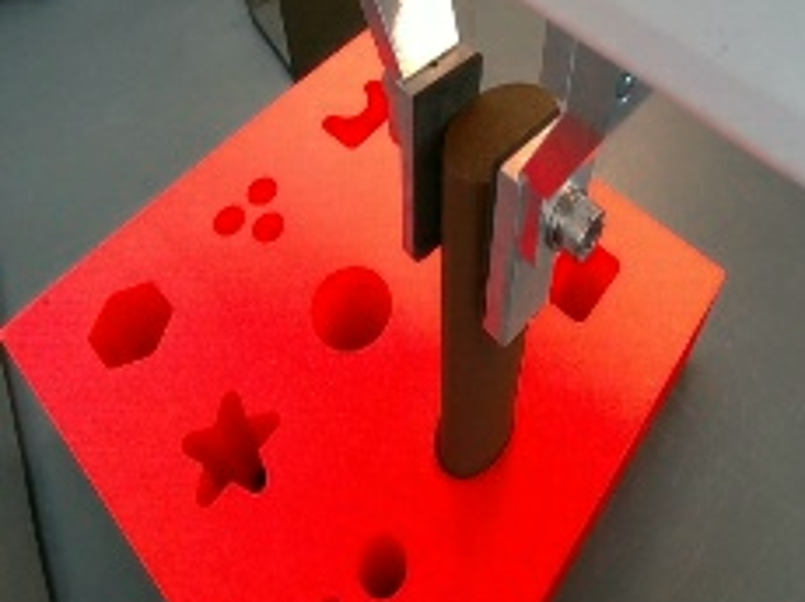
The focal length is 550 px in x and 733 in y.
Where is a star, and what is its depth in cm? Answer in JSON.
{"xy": [229, 446], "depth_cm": 22.5}
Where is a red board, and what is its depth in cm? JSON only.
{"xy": [208, 295], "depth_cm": 24.2}
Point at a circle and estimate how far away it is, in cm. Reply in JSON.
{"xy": [355, 306], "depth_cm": 26.1}
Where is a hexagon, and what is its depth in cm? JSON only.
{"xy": [131, 320], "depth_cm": 25.1}
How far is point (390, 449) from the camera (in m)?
0.209
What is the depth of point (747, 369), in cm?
28.1
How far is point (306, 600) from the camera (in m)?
0.185
